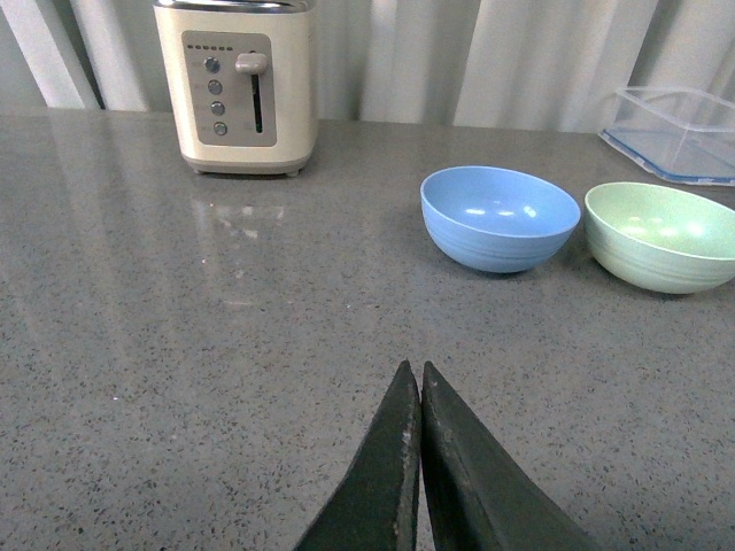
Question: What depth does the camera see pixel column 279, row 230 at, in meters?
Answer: 0.44

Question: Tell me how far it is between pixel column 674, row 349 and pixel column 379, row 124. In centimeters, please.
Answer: 56

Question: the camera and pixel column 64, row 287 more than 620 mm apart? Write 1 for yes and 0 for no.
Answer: 0

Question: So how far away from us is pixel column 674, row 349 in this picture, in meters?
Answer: 0.33

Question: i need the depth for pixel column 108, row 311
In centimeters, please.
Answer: 33

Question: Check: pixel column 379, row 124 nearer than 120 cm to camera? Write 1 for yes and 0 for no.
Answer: 1

